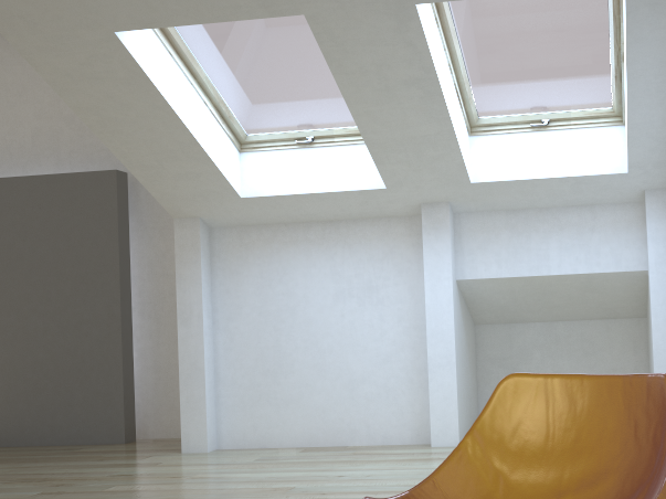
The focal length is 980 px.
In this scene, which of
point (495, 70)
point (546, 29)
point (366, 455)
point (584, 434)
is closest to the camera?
point (584, 434)

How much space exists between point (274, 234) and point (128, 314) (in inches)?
68.3

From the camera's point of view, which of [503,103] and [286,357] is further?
[286,357]

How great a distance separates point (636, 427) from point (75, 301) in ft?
22.4

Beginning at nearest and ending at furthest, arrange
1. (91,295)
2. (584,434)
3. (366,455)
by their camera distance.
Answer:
(584,434) → (366,455) → (91,295)

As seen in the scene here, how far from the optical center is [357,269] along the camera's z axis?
7.21 metres

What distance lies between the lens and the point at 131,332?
8.45 meters

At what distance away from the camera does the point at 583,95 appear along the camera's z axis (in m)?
6.25

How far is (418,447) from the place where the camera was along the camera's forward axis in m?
6.81

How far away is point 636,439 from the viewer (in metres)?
2.18

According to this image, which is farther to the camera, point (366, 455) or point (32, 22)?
point (366, 455)

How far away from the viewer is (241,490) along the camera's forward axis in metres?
5.40

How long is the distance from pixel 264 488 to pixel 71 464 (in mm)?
2177

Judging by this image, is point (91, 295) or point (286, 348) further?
point (91, 295)

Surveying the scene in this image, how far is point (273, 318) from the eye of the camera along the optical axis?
7364mm

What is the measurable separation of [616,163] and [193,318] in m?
3.24

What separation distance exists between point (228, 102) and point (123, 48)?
3.89ft

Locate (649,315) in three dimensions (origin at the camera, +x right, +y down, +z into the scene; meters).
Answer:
(2.22, 0.46, 6.67)

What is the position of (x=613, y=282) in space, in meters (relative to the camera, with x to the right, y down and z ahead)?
(2.00, 0.23, 6.83)

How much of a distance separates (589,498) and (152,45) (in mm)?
4398

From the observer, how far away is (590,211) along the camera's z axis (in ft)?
22.2

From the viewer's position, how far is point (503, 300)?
7.29 meters

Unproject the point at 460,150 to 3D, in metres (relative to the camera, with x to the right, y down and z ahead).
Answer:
(0.81, -0.63, 6.26)
